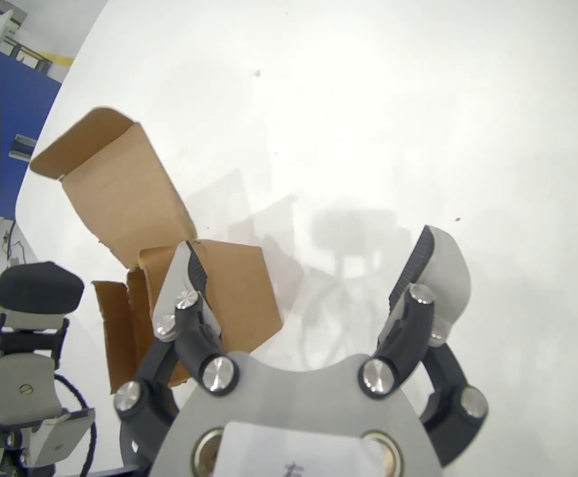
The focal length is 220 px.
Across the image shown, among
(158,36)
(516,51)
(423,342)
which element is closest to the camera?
(423,342)

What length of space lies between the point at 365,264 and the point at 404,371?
12.4 centimetres

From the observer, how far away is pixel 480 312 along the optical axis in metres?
0.153

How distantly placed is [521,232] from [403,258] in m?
0.083

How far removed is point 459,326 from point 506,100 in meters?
0.180

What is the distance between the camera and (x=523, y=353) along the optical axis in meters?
0.141

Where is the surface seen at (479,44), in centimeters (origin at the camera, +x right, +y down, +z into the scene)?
(15.4, -15.5, 17.4)

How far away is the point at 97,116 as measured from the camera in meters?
0.119

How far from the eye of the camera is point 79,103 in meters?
0.364

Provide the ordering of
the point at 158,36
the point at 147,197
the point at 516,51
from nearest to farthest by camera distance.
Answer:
the point at 147,197, the point at 516,51, the point at 158,36

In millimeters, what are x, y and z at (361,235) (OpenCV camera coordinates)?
(53, 9, 185)

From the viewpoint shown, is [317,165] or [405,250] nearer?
[405,250]

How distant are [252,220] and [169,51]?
302 mm

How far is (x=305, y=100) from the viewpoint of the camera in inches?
8.59

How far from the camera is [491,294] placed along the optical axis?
15.2 cm

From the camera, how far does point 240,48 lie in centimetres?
25.4

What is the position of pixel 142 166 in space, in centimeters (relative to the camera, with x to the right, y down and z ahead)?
(-10.4, -3.9, 13.5)

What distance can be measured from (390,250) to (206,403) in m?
0.162

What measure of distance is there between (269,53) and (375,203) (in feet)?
0.691

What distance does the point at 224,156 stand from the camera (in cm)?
24.0

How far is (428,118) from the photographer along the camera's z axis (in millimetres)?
181

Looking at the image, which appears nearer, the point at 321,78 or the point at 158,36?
the point at 321,78
